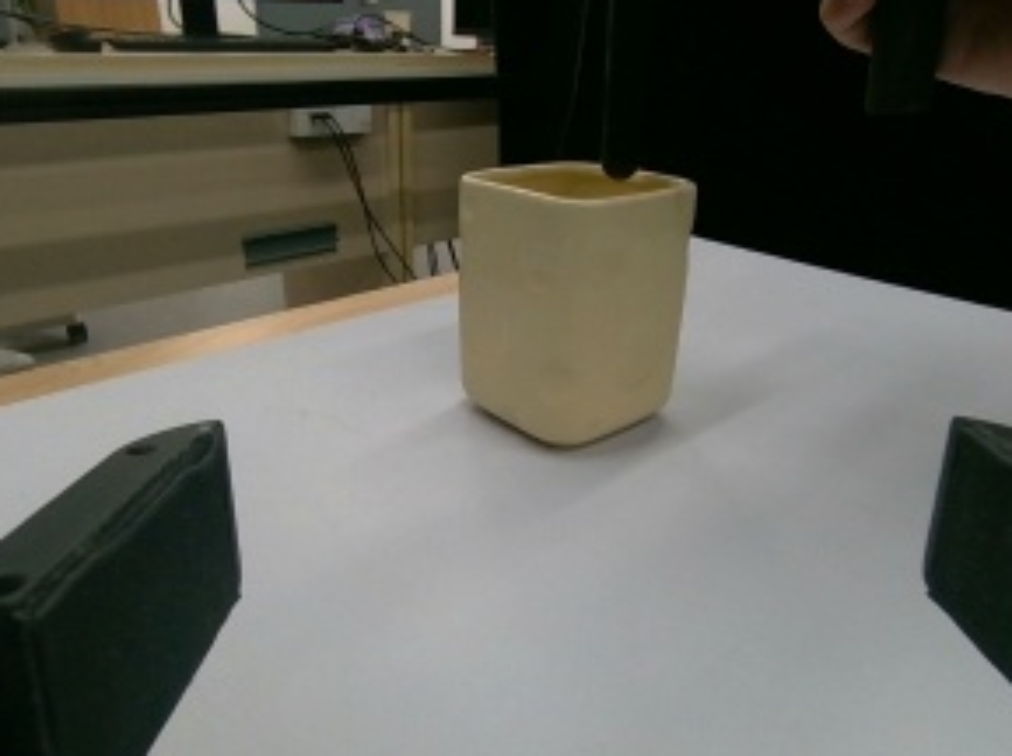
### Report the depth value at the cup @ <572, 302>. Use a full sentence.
From the viewpoint of this photo, the cup @ <572, 302> is 29.9 cm away.

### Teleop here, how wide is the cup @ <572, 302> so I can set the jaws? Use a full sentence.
The width across the cup @ <572, 302> works out to 9.9 cm.

